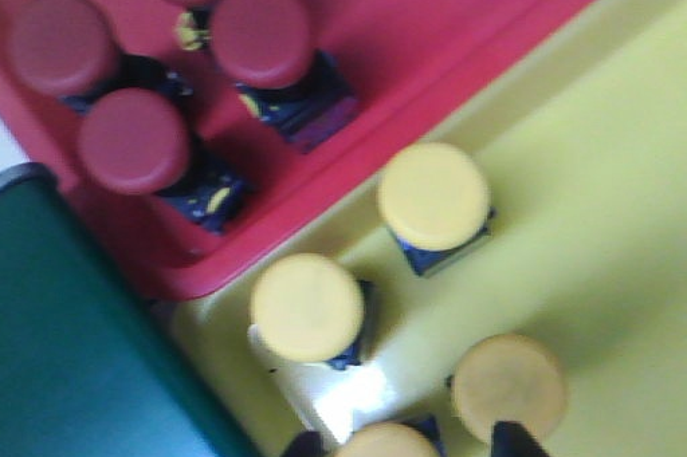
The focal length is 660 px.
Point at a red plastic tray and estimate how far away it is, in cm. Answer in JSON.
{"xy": [415, 52], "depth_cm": 30.6}
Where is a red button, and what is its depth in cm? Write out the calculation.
Location: (134, 138)
Opposite edges: (78, 141), (188, 141)
Apparent size = 188 − 78 = 110 px
Actual size ≈ 3.8 cm
Depth = focal length × actual size / apparent size = 660 × 3.8 / 110 = 22.8 cm
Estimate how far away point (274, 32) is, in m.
0.230
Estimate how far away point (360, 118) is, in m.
0.306
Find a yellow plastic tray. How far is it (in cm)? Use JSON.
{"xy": [656, 149], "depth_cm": 29.6}
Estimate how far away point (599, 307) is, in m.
0.291
